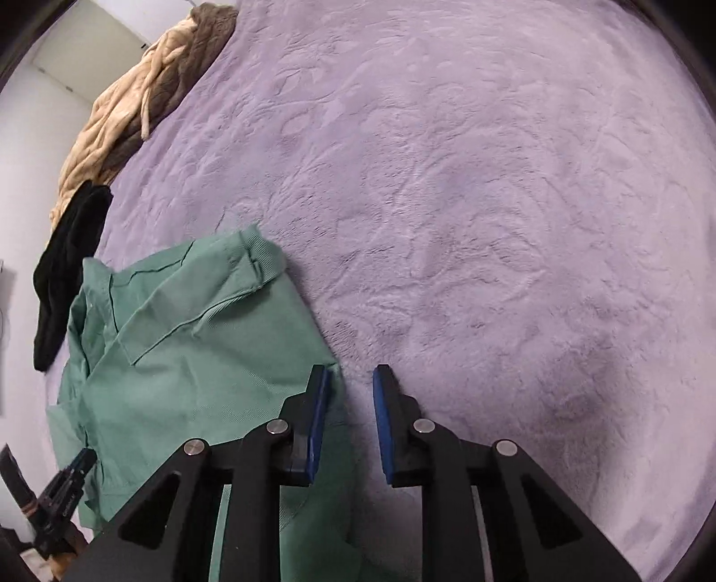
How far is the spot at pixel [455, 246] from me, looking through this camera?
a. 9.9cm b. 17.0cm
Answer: a
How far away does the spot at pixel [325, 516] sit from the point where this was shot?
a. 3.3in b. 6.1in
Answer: a
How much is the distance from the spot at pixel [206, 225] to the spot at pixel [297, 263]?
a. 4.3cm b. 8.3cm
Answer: b
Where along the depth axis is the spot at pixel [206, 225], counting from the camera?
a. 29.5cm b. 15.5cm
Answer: b
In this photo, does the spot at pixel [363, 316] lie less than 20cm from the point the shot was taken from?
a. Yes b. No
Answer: a
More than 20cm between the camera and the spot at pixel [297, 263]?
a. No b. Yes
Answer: a
